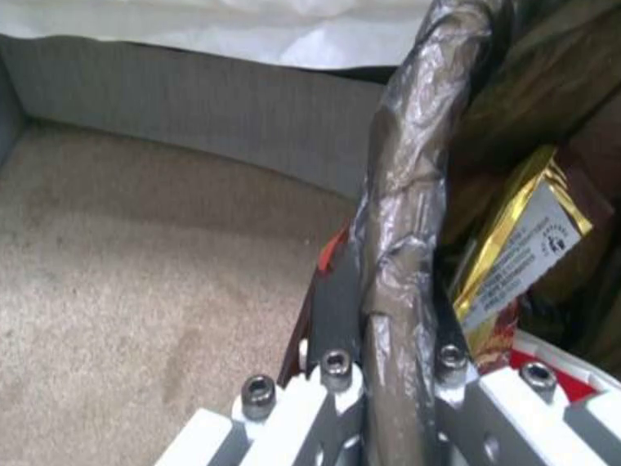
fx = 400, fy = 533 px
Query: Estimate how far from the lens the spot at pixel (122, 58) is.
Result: 0.537m
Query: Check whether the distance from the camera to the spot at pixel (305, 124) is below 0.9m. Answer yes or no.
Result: yes
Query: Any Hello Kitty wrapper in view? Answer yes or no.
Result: no
